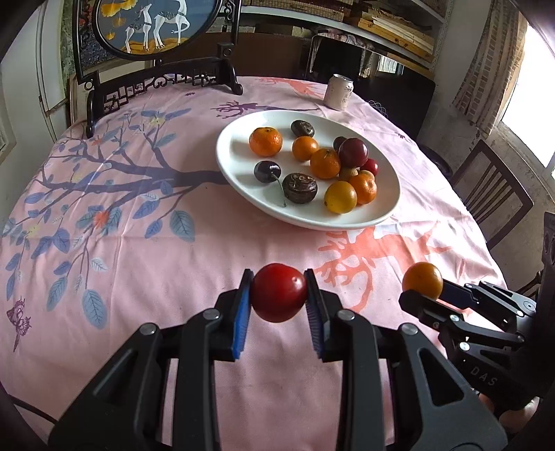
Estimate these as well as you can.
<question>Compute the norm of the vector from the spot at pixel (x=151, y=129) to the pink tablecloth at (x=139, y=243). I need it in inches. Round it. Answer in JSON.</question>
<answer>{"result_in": 10}</answer>
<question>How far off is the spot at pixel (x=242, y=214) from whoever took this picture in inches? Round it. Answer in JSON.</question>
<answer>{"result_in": 9}</answer>
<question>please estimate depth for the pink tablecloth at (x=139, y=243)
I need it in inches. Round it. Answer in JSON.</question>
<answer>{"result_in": 7}</answer>
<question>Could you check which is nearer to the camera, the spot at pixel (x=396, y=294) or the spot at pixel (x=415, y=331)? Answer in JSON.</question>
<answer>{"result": "spot at pixel (x=415, y=331)"}</answer>
